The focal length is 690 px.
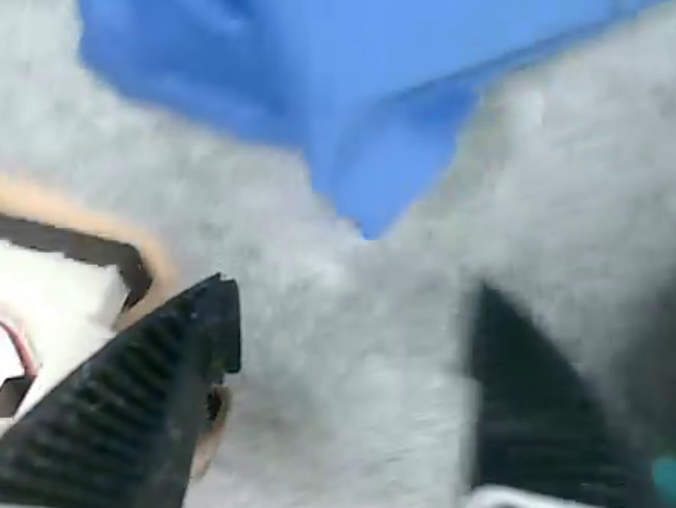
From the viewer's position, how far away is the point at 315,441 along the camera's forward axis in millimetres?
225

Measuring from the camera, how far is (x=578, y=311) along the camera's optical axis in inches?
7.42

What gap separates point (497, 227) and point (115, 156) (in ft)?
0.311

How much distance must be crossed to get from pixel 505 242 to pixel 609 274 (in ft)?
0.091

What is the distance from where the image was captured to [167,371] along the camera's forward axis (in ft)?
0.353

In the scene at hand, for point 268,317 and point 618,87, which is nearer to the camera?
point 618,87

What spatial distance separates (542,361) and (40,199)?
0.128 metres

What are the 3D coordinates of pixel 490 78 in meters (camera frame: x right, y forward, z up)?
(0.030, 0.138, 0.035)

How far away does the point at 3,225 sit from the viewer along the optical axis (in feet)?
0.584

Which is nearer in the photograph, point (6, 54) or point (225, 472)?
point (6, 54)

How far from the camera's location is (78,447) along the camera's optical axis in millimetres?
89

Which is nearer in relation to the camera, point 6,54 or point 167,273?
point 6,54

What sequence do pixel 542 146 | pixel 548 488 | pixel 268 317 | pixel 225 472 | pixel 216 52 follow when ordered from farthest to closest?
pixel 225 472 > pixel 268 317 > pixel 542 146 > pixel 216 52 > pixel 548 488

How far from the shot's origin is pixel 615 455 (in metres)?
0.092

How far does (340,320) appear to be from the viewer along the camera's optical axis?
194 millimetres

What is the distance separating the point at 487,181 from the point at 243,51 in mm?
66

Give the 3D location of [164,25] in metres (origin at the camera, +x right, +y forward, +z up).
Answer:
(-0.034, 0.132, 0.045)

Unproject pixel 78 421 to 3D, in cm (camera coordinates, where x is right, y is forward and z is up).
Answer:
(-3.5, 9.3, -2.3)

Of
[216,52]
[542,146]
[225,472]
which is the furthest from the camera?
[225,472]

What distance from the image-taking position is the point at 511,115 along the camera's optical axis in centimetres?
15.6

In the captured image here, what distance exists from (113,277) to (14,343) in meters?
0.029

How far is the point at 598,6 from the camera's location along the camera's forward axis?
0.128 m
